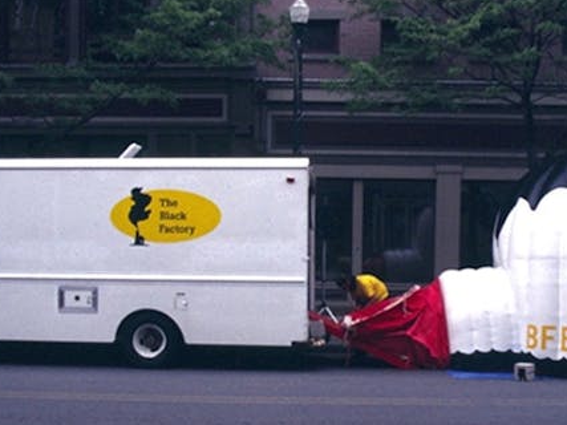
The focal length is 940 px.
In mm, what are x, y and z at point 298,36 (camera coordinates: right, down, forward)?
(238, -2863, 15241)

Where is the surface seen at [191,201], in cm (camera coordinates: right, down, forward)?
(-122, -15, 1256)

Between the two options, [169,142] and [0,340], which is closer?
[0,340]

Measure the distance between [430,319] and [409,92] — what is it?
24.0 feet

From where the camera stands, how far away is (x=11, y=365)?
13153 mm

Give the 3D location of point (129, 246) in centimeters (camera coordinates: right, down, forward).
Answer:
(-206, 45, 1269)

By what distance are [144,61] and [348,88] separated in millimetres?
4190

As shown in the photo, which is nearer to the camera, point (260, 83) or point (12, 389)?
point (12, 389)

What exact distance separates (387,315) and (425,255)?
9606 millimetres

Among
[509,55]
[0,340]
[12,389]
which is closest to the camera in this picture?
[12,389]

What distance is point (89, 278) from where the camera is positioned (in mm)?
12741

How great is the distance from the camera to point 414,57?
18.9 m

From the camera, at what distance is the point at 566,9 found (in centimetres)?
1724

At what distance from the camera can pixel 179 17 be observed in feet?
56.3

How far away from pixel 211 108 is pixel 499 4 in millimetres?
7338

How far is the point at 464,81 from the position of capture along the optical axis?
20.9m

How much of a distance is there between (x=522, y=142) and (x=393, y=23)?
4137mm

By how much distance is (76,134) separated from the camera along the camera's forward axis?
22.2 m

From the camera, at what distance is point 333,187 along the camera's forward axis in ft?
73.0

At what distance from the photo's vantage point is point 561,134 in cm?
2144

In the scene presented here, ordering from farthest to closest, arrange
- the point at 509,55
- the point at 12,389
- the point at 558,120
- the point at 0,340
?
the point at 558,120 → the point at 509,55 → the point at 0,340 → the point at 12,389

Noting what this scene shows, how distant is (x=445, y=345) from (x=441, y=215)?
31.5 ft

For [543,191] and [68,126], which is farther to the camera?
[68,126]
